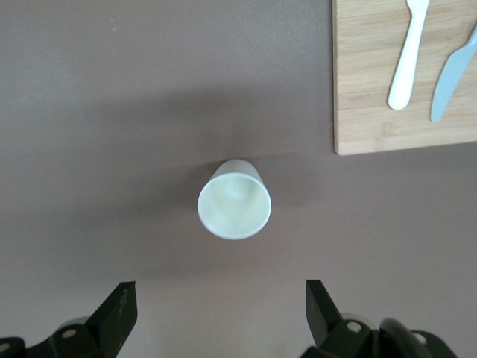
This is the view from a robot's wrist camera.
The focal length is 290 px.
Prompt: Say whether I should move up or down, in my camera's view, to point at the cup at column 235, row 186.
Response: up

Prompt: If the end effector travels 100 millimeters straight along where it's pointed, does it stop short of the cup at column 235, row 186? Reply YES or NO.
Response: YES

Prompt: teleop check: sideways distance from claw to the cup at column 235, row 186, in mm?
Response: right: 7

